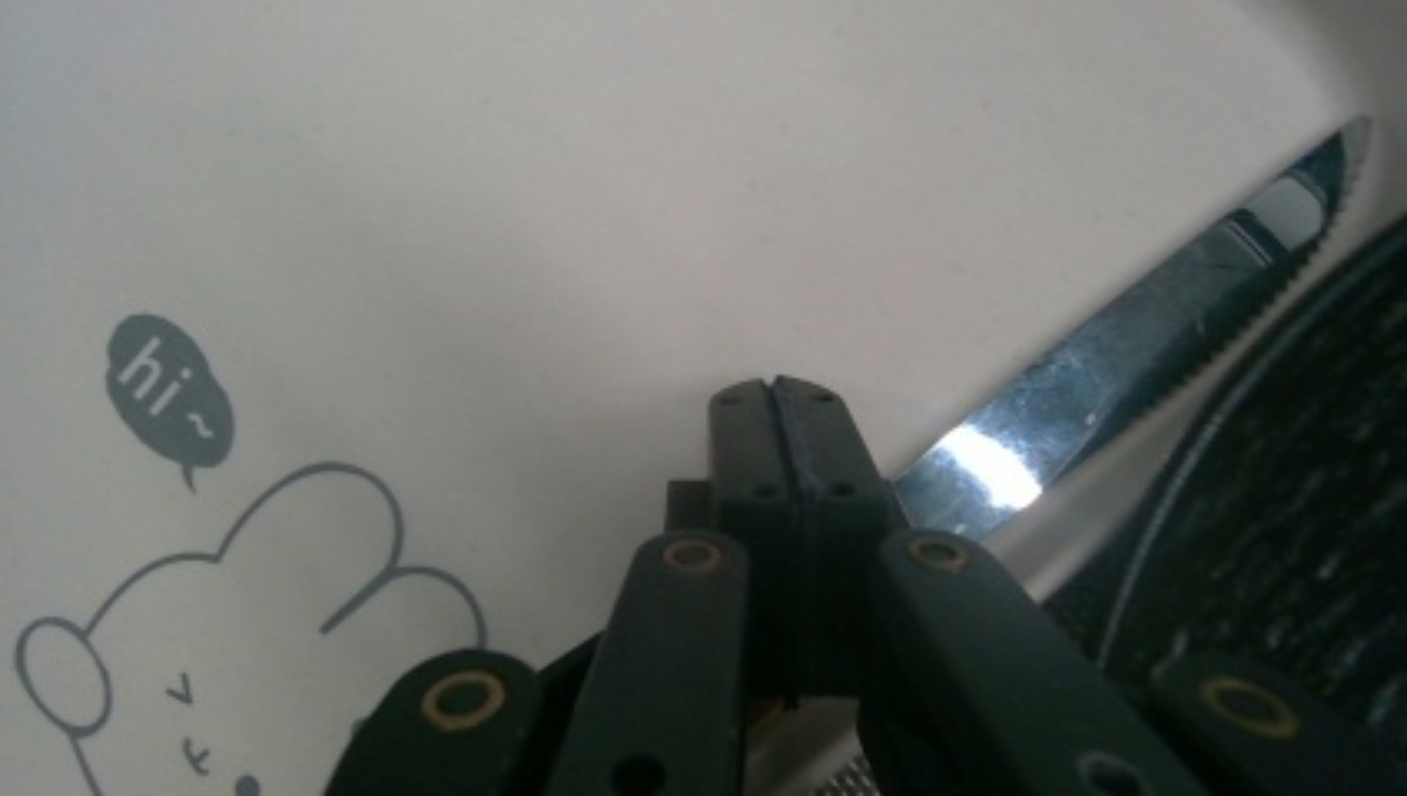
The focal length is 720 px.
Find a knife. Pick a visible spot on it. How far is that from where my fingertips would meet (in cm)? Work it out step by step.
Where the fingertips would meet: pixel (759, 439), depth: about 11.2 cm
Knife: pixel (1169, 323), depth: about 10.7 cm
Ahead = object depth - fingertip depth = 10.7 - 11.2 = -0.5 cm
Right of the fingertips: about 6.1 cm
Down from the fingertips: about -1.8 cm
Distance = sqrt(ahead^2 + right^2 + down^2) = sqrt((-0.5)^2 + 6.1^2 + (-1.8)^2) = 6.4 cm
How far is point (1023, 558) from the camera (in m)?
0.102
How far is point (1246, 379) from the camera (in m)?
0.086
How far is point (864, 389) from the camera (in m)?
0.114
